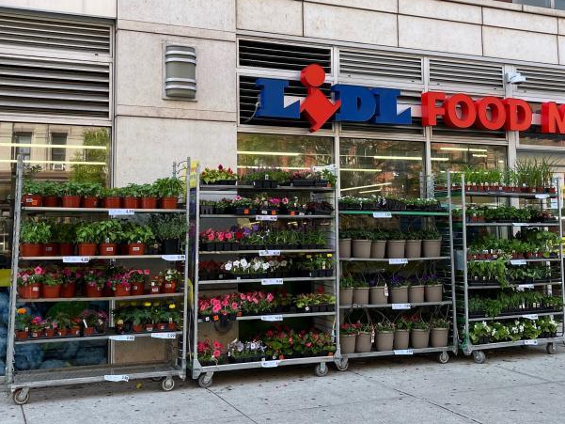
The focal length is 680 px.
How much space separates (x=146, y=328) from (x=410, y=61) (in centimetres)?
535

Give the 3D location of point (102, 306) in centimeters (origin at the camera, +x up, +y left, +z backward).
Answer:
(-106, 204, -785)

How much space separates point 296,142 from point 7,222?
12.0ft

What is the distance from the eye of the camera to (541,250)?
29.5ft

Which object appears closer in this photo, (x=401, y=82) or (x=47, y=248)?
(x=47, y=248)

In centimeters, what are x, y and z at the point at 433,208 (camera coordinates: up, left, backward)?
(5, -193, -872)

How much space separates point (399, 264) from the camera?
8794 millimetres

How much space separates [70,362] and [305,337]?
2629 mm

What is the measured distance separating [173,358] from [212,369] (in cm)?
51

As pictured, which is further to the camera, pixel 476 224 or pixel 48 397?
pixel 476 224

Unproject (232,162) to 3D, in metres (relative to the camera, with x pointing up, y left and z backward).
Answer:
(0.62, 0.62, -8.45)

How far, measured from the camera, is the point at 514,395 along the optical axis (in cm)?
695

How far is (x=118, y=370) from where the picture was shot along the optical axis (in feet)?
23.4

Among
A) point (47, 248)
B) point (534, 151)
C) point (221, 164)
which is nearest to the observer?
point (47, 248)

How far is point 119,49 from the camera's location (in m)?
7.96

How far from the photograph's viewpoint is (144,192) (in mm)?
7231

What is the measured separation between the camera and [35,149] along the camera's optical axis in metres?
7.67

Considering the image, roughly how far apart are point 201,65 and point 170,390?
3.83m

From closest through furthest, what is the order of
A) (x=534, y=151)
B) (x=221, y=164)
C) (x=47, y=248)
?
1. (x=47, y=248)
2. (x=221, y=164)
3. (x=534, y=151)

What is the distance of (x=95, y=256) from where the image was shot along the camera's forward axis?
22.6ft

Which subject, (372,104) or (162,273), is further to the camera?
(372,104)

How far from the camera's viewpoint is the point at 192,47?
821 cm

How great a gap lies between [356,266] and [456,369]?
5.49 feet
